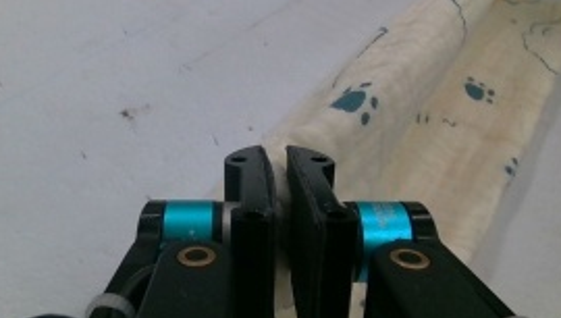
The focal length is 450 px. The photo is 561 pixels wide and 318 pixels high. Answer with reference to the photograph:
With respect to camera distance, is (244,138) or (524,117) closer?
(244,138)

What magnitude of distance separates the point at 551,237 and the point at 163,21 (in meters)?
0.202

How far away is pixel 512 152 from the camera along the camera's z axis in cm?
21.7

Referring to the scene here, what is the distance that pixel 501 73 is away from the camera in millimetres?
258

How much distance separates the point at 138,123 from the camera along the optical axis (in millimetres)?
182

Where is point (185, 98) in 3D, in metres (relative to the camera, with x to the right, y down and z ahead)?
(-0.042, -0.027, 0.198)

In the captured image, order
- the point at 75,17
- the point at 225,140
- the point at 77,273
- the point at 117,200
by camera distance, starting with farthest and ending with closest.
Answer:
the point at 75,17, the point at 225,140, the point at 117,200, the point at 77,273

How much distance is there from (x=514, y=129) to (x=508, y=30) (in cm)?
9.2

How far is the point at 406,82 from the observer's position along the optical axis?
16.7 cm

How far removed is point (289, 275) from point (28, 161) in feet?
0.388

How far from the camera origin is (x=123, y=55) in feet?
0.684

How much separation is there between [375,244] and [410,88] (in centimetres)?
10.1

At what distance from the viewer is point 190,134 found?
18.5cm

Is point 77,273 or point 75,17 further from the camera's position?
point 75,17

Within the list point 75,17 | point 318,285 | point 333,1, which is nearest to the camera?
point 318,285

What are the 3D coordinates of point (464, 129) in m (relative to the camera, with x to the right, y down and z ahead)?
(0.085, -0.014, 0.221)

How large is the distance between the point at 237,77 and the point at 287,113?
31 millimetres

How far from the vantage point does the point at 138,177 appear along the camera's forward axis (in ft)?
0.540

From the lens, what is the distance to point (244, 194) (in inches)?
3.40

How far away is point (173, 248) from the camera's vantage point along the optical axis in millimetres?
70

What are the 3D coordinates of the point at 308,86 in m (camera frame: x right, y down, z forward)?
(0.013, -0.035, 0.221)

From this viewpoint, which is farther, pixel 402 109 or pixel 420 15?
pixel 420 15

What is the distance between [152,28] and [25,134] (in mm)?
90
